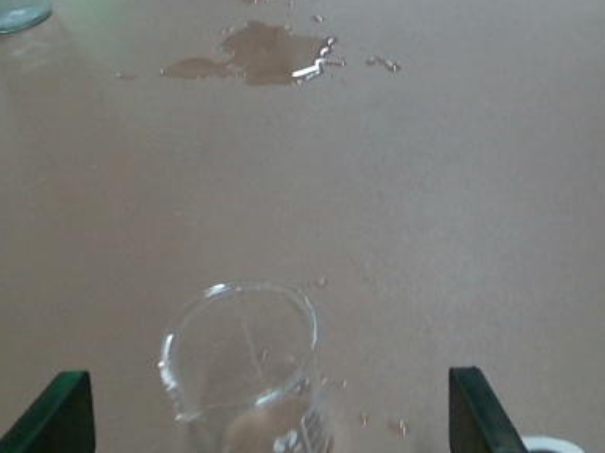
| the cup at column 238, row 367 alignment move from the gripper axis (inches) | 0.8 left, 1.6 down |
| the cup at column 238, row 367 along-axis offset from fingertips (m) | 0.085 |
